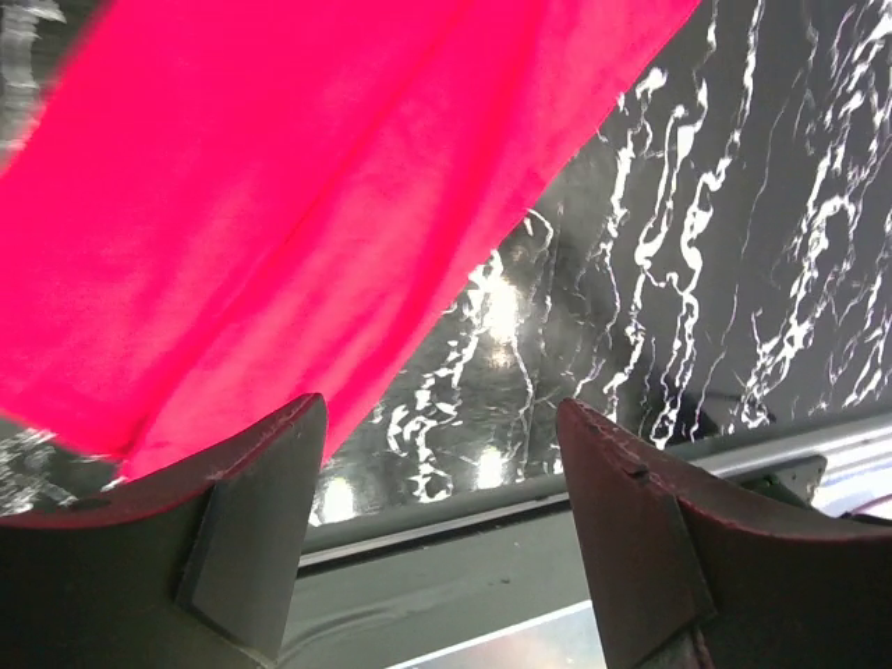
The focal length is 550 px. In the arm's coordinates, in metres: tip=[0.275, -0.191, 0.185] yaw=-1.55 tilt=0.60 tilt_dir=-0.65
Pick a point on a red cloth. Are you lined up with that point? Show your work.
Red cloth: at (255, 191)
Going straight down, the gripper lands at: (320, 260)
Error right in the picture: about -0.029 m
Error up in the picture: about 0.037 m
Picture right, in the arm's axes = (cos(yaw), sin(yaw)) = (cos(-1.55), sin(-1.55)) = (0.021, -1.000)
Picture up, in the arm's axes = (-sin(yaw), cos(yaw)) = (1.000, 0.021)
Move = error right * picture right + error up * picture up = -0.029 * (0.021, -1.000) + 0.037 * (1.000, 0.021) = (0.036, 0.030) m
Goal = tip + move = (0.275, -0.191) + (0.036, 0.030) = (0.311, -0.161) m
Length of the move = sqrt(0.036^2 + 0.030^2) = 0.047 m
Lined up (within 0.02 m)? 0.047 >= 0.02, so no
